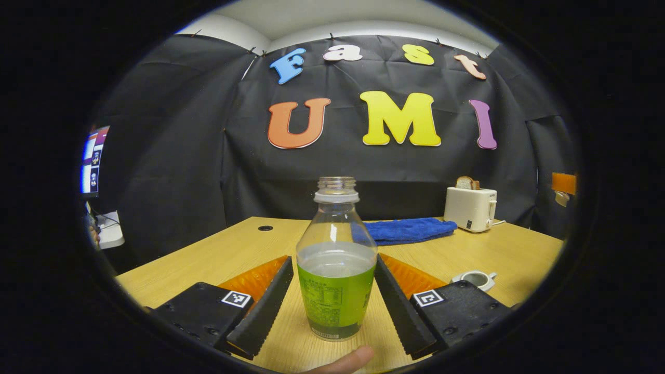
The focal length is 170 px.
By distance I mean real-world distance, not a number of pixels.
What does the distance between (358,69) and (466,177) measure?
2.387ft

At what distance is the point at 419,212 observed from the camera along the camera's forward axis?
1.963 ft

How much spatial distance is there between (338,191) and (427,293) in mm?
96

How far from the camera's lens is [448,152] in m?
0.545

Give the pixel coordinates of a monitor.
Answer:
(92, 161)

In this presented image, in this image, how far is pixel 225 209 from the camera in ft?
2.120

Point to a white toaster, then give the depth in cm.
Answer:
(470, 208), 39.2 cm

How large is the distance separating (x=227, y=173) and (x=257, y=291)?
0.734 metres

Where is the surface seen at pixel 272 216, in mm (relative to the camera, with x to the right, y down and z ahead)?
(-258, 130, 680)

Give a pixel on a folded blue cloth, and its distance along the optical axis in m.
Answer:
(408, 229), 0.419 m

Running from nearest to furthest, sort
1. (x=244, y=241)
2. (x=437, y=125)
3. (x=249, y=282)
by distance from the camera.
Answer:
(x=249, y=282) → (x=244, y=241) → (x=437, y=125)

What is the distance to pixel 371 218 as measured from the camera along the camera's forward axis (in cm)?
62.0

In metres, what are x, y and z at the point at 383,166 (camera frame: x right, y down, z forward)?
(0.191, -0.101, 0.589)

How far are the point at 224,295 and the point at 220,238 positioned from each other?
0.414 metres

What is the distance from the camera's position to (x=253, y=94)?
66.7 centimetres

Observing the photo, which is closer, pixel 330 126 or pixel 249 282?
pixel 249 282

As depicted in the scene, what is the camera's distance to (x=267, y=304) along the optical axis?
7.2cm

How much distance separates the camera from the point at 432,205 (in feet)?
1.924

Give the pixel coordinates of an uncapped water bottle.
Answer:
(335, 259)

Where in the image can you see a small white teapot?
(475, 279)

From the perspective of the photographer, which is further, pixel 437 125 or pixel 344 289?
pixel 437 125

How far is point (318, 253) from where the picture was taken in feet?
0.346
